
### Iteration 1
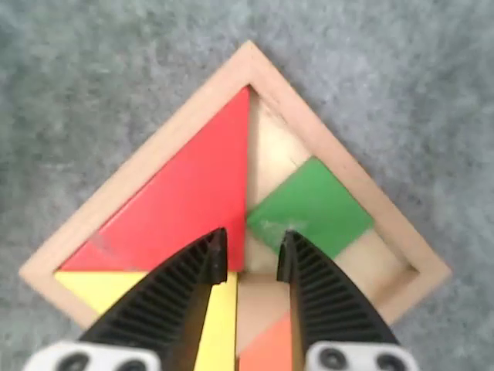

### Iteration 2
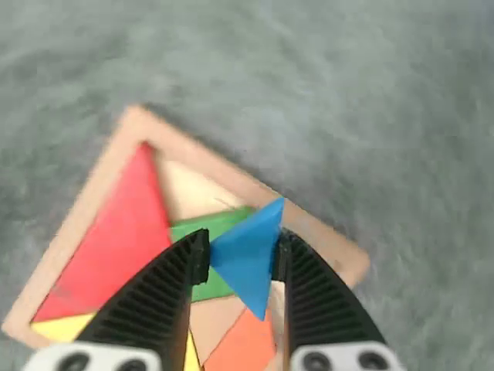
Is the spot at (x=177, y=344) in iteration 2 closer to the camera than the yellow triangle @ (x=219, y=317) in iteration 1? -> Yep.
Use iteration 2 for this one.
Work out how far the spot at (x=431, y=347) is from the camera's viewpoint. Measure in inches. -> 7.3 in.
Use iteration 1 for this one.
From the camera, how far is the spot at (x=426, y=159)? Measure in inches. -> 5.6 in.
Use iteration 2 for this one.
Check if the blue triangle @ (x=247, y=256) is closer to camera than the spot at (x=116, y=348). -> Nope.
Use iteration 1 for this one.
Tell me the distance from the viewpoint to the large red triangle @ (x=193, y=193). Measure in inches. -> 5.1 in.
